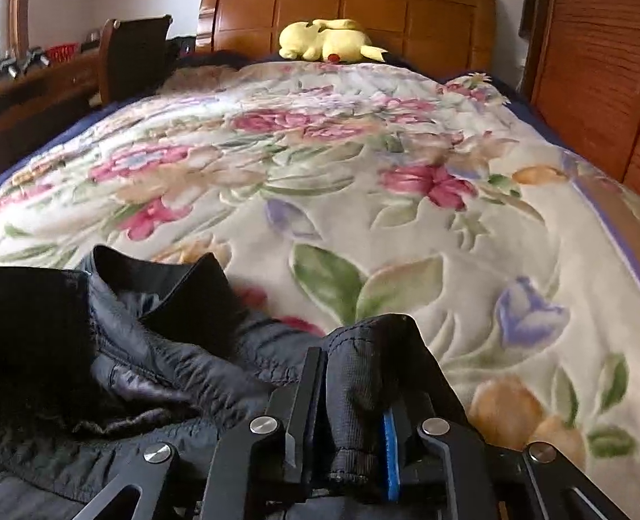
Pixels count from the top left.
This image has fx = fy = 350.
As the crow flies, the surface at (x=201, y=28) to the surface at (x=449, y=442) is 195.8 cm.
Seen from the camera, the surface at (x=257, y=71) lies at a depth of 135.5 cm.
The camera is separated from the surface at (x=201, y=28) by 146.6 cm.
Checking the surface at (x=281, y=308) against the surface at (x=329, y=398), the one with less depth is the surface at (x=329, y=398).
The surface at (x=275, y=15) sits 140.1 cm from the camera.
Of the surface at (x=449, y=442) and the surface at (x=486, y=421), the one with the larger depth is the surface at (x=486, y=421).
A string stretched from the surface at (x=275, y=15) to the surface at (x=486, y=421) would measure 176.8 cm.
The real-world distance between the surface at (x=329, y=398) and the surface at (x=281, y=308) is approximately 25.4 cm.
